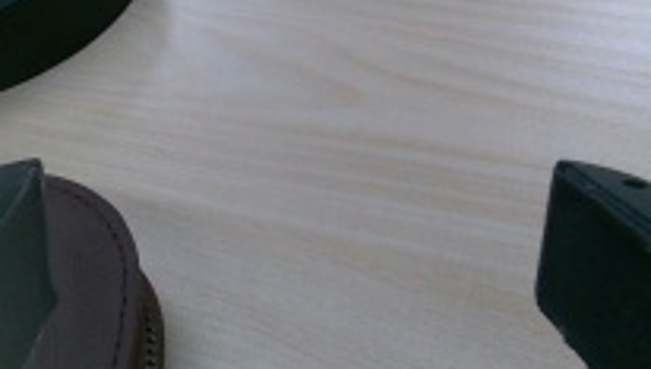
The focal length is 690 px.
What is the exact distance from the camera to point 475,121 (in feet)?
0.675

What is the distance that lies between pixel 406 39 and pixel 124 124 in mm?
95

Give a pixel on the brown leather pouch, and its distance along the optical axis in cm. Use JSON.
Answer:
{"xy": [102, 301], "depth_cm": 13.8}

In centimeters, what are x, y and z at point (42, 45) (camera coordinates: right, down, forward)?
(-9.5, -4.7, 22.0)

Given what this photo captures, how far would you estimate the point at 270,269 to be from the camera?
17.8cm

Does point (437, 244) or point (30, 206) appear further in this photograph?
point (437, 244)

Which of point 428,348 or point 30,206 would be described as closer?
point 30,206

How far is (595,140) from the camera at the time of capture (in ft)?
0.655

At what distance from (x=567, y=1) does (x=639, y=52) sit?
0.100 ft

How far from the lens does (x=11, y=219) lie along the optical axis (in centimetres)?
8.0

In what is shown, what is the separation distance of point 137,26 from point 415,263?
134mm

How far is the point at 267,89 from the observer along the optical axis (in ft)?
0.713

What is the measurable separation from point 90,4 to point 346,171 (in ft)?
0.359

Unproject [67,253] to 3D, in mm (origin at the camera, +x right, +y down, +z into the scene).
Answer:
(-56, 15, 145)

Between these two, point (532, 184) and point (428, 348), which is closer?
point (428, 348)

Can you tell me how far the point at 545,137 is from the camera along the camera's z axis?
201 millimetres

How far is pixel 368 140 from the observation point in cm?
20.3

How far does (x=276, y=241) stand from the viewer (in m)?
0.183
